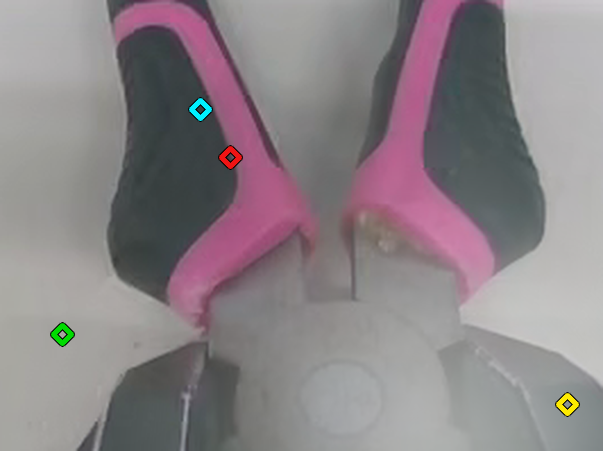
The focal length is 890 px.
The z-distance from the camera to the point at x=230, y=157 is 10 cm.
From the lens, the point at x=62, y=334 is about 11 cm away.
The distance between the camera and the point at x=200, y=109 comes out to 10 cm.
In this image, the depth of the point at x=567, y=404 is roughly 7 cm.
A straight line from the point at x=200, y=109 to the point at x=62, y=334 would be 3 cm long.
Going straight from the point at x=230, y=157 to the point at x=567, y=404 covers 4 cm.
